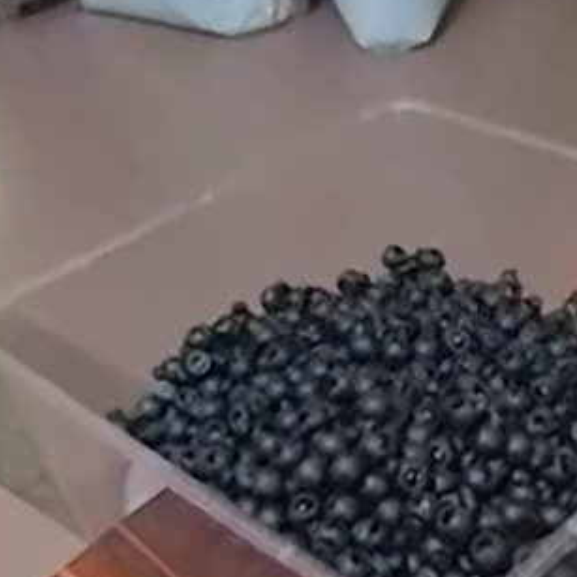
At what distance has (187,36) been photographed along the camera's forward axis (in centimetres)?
281.4

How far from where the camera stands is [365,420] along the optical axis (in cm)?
51.4

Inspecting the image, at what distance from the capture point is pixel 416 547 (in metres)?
0.481

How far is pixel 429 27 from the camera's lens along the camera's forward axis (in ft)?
8.916

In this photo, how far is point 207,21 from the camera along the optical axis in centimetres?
277.6

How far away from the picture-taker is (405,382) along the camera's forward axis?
56.1 centimetres

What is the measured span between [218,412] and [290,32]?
233.5cm

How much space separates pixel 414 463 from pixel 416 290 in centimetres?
17.8

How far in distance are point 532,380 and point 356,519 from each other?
136 millimetres

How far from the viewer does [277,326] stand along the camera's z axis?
0.636 m

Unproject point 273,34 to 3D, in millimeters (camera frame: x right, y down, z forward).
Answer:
(-34, -595, 2818)

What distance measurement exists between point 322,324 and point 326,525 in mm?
165

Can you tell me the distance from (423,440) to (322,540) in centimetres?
6.7

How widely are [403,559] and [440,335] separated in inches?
6.16

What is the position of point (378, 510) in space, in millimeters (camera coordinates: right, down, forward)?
(37, 92, 492)

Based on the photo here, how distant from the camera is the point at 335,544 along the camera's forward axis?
0.482 metres

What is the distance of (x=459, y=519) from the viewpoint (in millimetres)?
475

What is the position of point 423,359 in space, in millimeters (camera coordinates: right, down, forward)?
(67, 35, 587)
